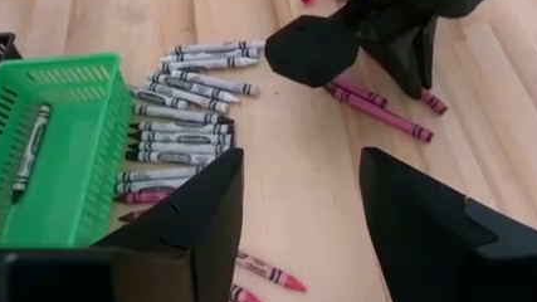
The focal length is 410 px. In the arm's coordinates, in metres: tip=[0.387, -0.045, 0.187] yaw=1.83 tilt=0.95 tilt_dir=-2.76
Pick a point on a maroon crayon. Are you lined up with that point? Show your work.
Maroon crayon: at (430, 101)
Spot straight below the gripper: (332, 276)
Offset right in the image ≈ 0.086 m
Offset up in the image ≈ 0.121 m
Image right, in the arm's axes = (cos(yaw), sin(yaw)) = (cos(1.83), sin(1.83)) = (-0.256, 0.967)
Image up, in the arm's axes = (-sin(yaw), cos(yaw)) = (-0.967, -0.256)
Move = offset right * image right + offset up * image up = 0.086 * (-0.256, 0.967) + 0.121 * (-0.967, -0.256) = (-0.139, 0.052) m
New position = tip + move = (0.387, -0.045) + (-0.139, 0.052) = (0.248, 0.007) m
Length of the move = sqrt((-0.139)^2 + 0.052^2) = 0.148 m
Lined up (within 0.02 m)? 0.148 >= 0.02, so no
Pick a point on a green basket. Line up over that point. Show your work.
Green basket: at (59, 215)
Spot straight below the gripper: (332, 276)
Offset right in the image ≈ -0.207 m
Offset up in the image ≈ 0.048 m
Image right, in the arm's axes = (cos(yaw), sin(yaw)) = (cos(1.83), sin(1.83)) = (-0.256, 0.967)
Image up, in the arm's axes = (-sin(yaw), cos(yaw)) = (-0.967, -0.256)
Move = offset right * image right + offset up * image up = -0.207 * (-0.256, 0.967) + 0.048 * (-0.967, -0.256) = (0.007, -0.212) m
New position = tip + move = (0.387, -0.045) + (0.007, -0.212) = (0.394, -0.257) m
Length of the move = sqrt(0.007^2 + (-0.212)^2) = 0.212 m
Lined up already (within 0.02 m)? 0.212 >= 0.02, so no
